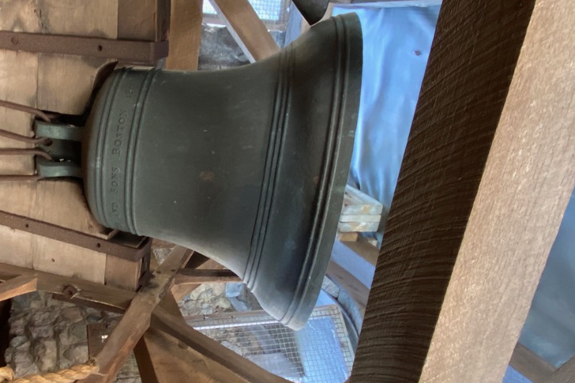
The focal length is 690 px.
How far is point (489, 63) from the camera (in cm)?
104.5
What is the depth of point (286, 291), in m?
1.85
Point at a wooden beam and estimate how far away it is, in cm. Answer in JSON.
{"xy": [474, 189], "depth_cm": 107.3}
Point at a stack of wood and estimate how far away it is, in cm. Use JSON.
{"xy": [46, 95], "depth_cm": 219.8}
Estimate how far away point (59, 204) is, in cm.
231.6
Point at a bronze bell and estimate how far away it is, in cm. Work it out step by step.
Position in the image: (234, 160)
Opposite edges: (86, 175), (353, 145)
Size in pixels = √((353 − 86)² + (175 − 145)²) = 269 px
Real size ≈ 74.1 cm
Distance from the camera = focal length × real size / size in pixels = 690 × 74.1 / 269 = 190.1 cm
